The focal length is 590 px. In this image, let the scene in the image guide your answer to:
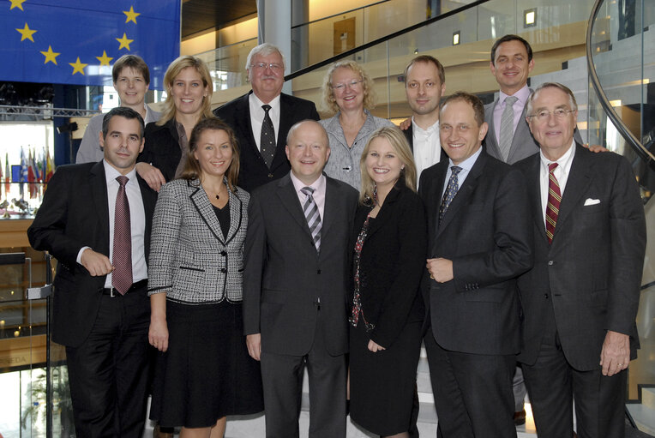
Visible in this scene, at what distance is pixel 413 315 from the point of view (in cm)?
260

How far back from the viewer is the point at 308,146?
277 centimetres

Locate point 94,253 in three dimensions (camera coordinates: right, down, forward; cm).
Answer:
(-107, 16, 269)

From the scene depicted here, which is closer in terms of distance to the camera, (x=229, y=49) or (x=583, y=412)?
(x=583, y=412)

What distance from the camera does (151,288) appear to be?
2693mm

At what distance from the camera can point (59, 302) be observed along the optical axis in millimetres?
2793

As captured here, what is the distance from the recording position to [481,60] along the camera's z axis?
21.6 feet

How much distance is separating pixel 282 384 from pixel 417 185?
3.86 ft

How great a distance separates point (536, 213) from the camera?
2561mm

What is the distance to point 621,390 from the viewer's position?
2.46m

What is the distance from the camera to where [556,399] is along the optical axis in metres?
2.53

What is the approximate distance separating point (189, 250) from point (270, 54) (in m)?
1.51

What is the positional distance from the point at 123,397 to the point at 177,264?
73 cm

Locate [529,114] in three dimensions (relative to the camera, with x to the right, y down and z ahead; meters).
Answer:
(0.91, -0.47, 2.65)

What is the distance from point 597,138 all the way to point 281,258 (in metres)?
2.51

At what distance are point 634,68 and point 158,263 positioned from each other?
140 inches

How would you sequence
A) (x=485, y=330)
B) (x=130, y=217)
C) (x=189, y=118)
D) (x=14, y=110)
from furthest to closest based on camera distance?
1. (x=14, y=110)
2. (x=189, y=118)
3. (x=130, y=217)
4. (x=485, y=330)

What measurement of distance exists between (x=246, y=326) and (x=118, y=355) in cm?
65

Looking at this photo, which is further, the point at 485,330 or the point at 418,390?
the point at 418,390

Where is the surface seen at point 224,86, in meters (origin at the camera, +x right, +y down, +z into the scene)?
(-2.03, -2.61, 11.52)

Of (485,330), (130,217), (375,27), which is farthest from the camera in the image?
(375,27)

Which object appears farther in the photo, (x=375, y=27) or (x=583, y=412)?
(x=375, y=27)

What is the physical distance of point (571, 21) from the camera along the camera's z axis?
6.48 m
